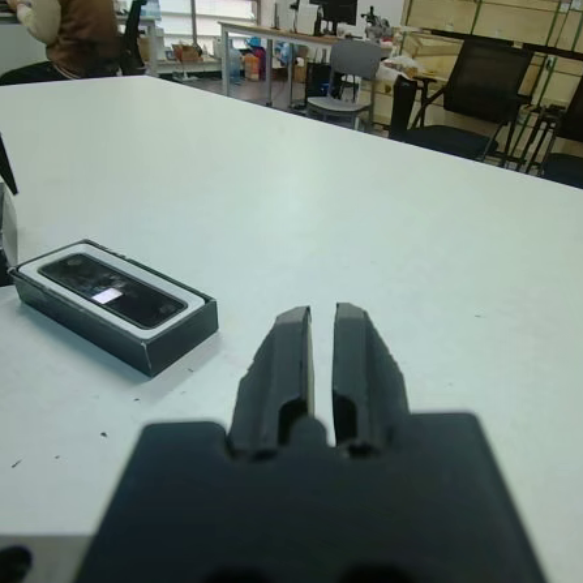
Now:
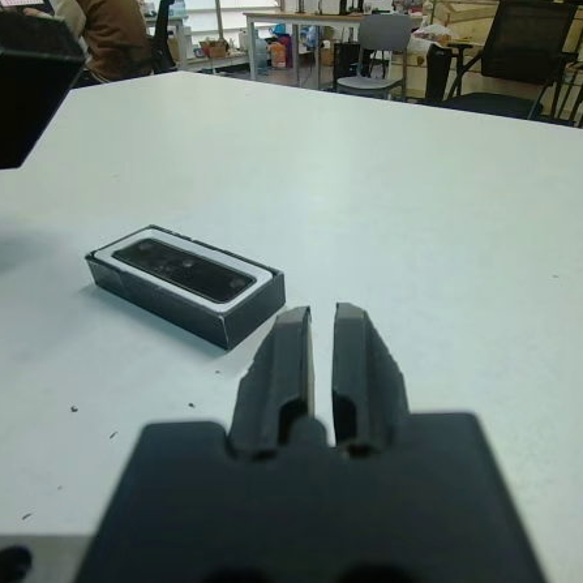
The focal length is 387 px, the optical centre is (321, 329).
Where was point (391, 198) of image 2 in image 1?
[337, 229]
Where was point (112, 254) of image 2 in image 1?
[38, 270]
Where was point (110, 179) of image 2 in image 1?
[52, 185]
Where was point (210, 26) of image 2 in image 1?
[184, 30]
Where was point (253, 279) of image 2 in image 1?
[184, 305]
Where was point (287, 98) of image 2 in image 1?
[250, 116]
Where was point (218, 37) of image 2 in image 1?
[191, 42]
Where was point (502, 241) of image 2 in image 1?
[434, 279]
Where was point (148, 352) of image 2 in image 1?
[65, 376]
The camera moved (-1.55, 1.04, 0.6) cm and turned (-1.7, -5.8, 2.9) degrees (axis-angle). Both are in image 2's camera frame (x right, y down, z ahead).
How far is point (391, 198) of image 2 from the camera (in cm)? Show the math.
In image 1: (337, 229)
Lens distortion: small
With the camera's turn undone = (337, 229) rotated by (1.7, 5.8, -2.9) degrees = (371, 214)
Parallax in x = 371 - 391 = -20 px
Pixels from centre = 371 - 321 = 50 px
Depth = (focal length * move right - pixels from centre * move ahead) / parallax = (387 * (-1.55) - 50 * 0.6) / (-20) = (-599.85 - 30) / (-20) = -629.85 / (-20) = 31.5 cm
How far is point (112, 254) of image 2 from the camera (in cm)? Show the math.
In image 1: (38, 270)
Lens distortion: small
With the camera's turn undone = (38, 270) rotated by (1.7, 5.8, -2.9) degrees = (90, 275)
Parallax in x = 90 - 112 = -22 px
Pixels from centre = 90 - 321 = -231 px
Depth = (focal length * move right - pixels from centre * move ahead) / parallax = (387 * (-1.55) - (-231) * 0.6) / (-22) = (-599.85 - (-138.6)) / (-22) = -461.25 / (-22) = 21.0 cm
